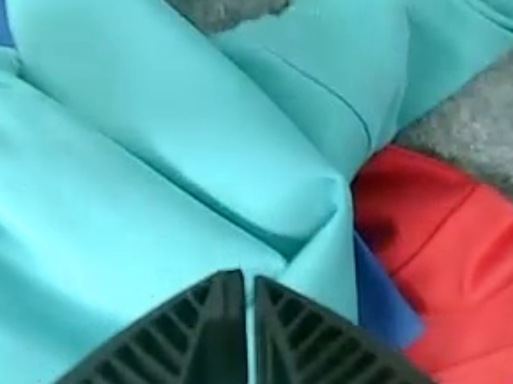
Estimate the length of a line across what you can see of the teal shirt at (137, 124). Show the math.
True span ≈ 11.3 cm
Endpoints: (9, 16), (354, 306)
Span in pixels = √((354 − 9)² + (306 − 16)²) = 451 px
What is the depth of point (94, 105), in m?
0.185
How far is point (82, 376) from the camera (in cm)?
10.1
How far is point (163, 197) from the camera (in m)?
0.173
